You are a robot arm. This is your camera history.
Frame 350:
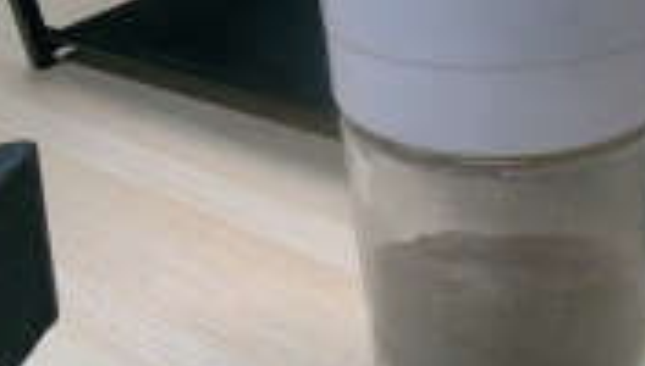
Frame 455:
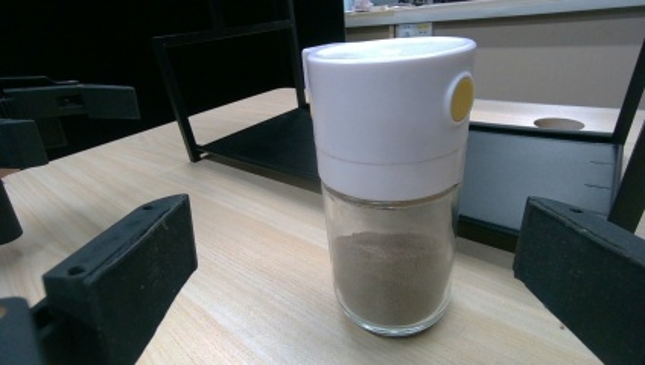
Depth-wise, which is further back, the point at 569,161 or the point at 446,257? point at 569,161
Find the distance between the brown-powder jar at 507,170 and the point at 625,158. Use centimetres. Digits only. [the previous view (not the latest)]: 2.1
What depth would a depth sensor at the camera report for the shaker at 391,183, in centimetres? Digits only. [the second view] 12.2
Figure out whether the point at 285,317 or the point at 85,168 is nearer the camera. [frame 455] point at 285,317
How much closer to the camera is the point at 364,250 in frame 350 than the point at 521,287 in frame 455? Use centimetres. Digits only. 2.7
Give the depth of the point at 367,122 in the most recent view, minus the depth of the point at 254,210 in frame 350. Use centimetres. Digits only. -17.2
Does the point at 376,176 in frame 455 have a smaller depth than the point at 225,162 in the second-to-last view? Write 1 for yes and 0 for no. 1
